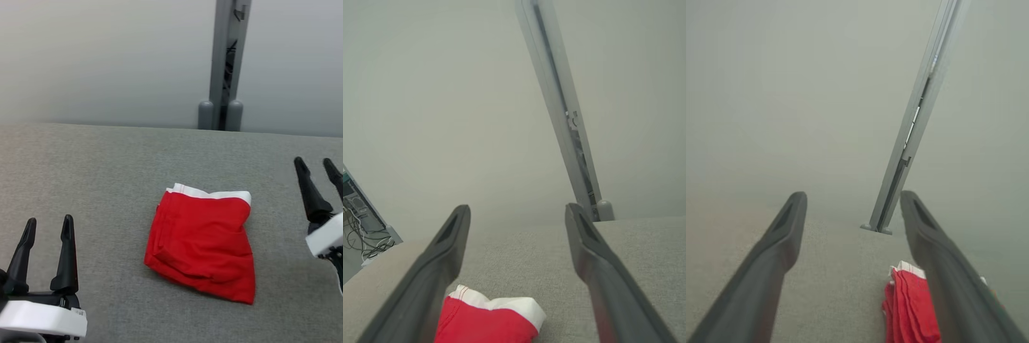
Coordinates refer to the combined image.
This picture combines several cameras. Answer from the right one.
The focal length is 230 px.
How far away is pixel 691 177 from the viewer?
74.4 cm

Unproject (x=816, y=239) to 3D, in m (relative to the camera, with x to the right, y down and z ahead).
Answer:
(-0.072, 0.121, 0.410)

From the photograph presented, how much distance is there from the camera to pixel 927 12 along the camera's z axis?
2.093 ft

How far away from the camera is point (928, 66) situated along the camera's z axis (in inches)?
26.65

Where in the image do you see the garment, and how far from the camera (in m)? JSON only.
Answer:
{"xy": [907, 308], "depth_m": 0.251}

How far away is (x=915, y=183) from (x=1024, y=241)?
18.58 inches

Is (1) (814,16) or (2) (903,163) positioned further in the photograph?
(2) (903,163)

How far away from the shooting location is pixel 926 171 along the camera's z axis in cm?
76.0

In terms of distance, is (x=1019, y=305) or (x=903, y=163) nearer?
(x=1019, y=305)

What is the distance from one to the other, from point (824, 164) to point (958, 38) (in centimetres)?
52.7

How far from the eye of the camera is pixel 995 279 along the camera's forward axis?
436 mm

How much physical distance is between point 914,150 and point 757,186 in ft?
1.685

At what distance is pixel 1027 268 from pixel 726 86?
1196mm

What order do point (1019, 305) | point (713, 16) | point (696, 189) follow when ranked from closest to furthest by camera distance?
point (1019, 305) < point (713, 16) < point (696, 189)

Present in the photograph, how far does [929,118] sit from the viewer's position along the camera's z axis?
717 millimetres

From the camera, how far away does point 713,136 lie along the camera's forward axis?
711 millimetres

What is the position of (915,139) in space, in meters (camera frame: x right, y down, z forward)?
(0.180, -0.099, 0.734)

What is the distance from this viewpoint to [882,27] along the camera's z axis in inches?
25.37
